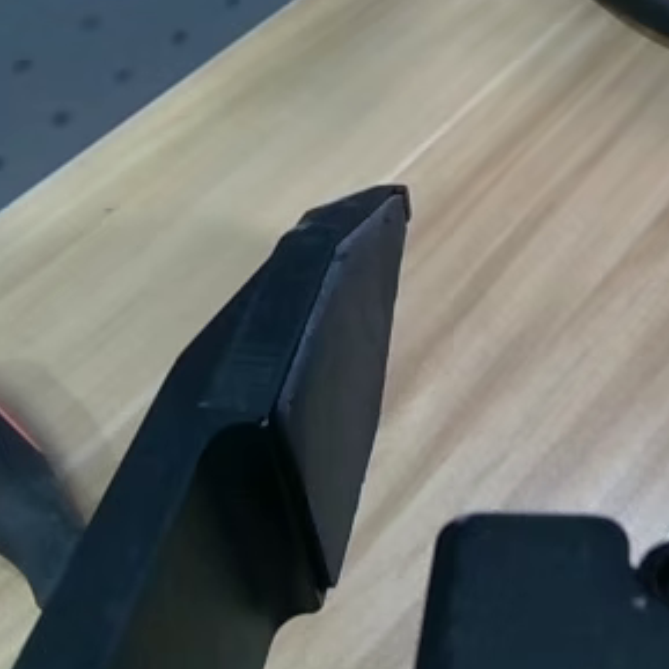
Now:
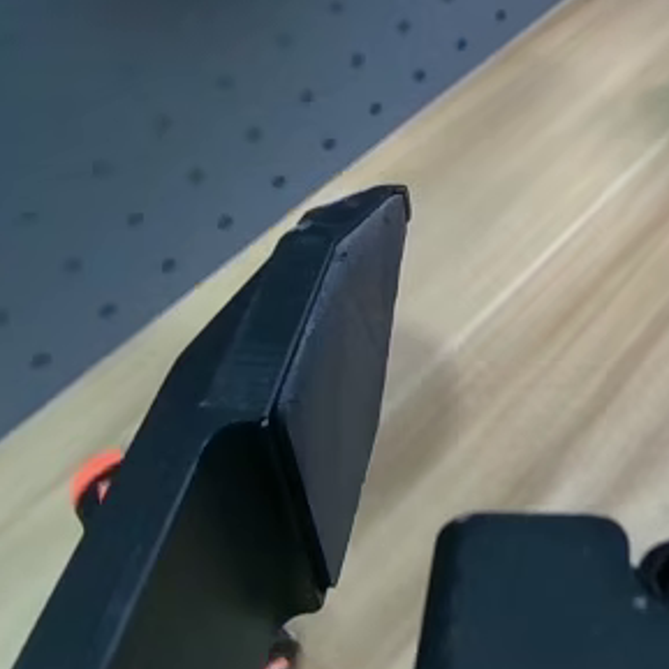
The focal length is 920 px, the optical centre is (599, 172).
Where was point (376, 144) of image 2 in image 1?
[233, 41]
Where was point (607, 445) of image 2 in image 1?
[469, 350]
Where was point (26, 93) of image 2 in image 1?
out of view
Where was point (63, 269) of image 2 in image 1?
out of view
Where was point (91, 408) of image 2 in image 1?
out of view
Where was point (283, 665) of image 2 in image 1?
hidden
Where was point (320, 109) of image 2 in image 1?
out of view
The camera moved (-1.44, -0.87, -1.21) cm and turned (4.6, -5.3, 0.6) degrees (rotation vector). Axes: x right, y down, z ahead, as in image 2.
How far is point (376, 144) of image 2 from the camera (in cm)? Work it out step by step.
Match in image 1: (233, 41)
Lens distortion: small
Without the rotation = (233, 41) rotated by (-4.6, 5.3, -0.6) degrees = (330, 122)
Disparity in x = 330 - 376 = -46 px
Pixels from centre = 330 - 599 = -269 px
Depth = (focal length * move right - pixels from centre * move ahead) / disparity = (920 * (-1.44) - (-269) * (-1.21)) / (-46) = (-1324.8 - 325.49) / (-46) = -1650.29 / (-46) = 35.9 cm
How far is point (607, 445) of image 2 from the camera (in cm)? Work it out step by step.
Match in image 1: (469, 350)
Lens distortion: small
Without the rotation = (469, 350) rotated by (-4.6, 5.3, -0.6) degrees = (556, 427)
Disparity in x = 556 - 607 = -51 px
Pixels from centre = 556 - 599 = -43 px
Depth = (focal length * move right - pixels from centre * move ahead) / disparity = (920 * (-1.44) - (-43) * (-1.21)) / (-51) = (-1324.8 - 52.03) / (-51) = -1376.83 / (-51) = 27.0 cm
